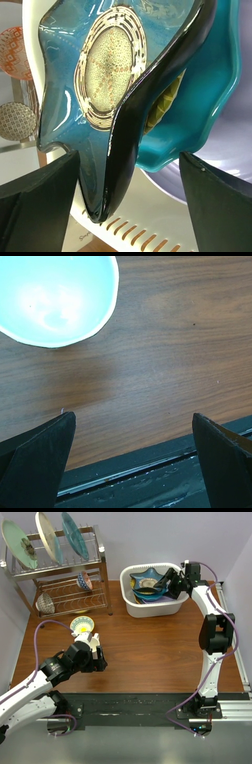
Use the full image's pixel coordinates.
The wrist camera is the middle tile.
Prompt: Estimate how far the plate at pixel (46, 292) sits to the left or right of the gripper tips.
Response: Left by 9.0 centimeters.

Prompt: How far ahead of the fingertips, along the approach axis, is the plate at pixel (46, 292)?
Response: 12.5 centimeters.

